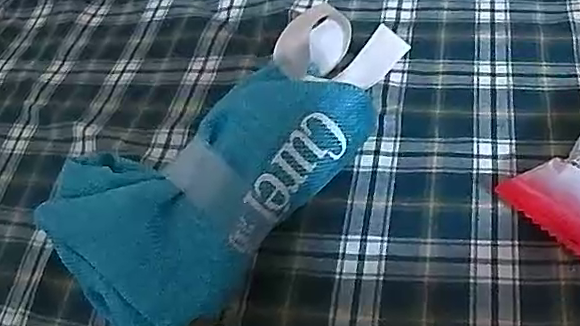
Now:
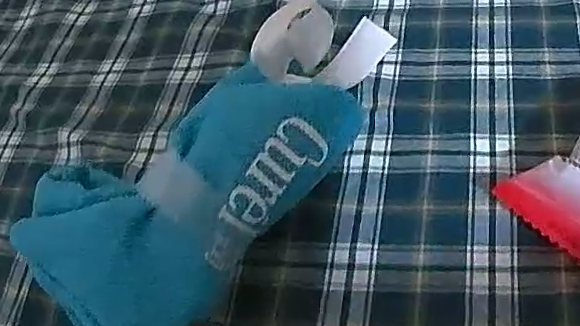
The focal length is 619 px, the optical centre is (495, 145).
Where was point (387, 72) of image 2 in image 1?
[395, 80]
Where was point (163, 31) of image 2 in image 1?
[177, 35]
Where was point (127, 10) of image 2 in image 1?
[140, 14]
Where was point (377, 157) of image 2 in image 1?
[386, 157]
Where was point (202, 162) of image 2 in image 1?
[228, 150]
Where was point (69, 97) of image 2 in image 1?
[83, 94]
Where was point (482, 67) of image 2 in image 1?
[484, 78]
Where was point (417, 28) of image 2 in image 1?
[422, 40]
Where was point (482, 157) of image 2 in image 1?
[485, 159]
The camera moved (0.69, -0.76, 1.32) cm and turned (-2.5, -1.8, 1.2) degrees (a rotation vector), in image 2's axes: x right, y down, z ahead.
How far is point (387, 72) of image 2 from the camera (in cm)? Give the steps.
Same point in image 1: (395, 80)
Lens distortion: small
With the camera's turn undone = (395, 80) rotated by (2.5, 1.8, -1.2) degrees = (413, 55)
Disparity in x = 413 - 387 = 26 px
Pixels from centre = 413 - 495 = -82 px
Depth = (focal length · move right - pixels from centre · move ahead) / disparity = (619 · 0.69 - (-82) · 1.32) / 26 = (427.11 - (-108.24)) / 26 = 535.35 / 26 = 20.6 cm
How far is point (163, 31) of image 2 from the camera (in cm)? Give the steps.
Same point in image 1: (177, 35)
Lens distortion: too large to triangulate
Estimated depth ≈ 22.1 cm
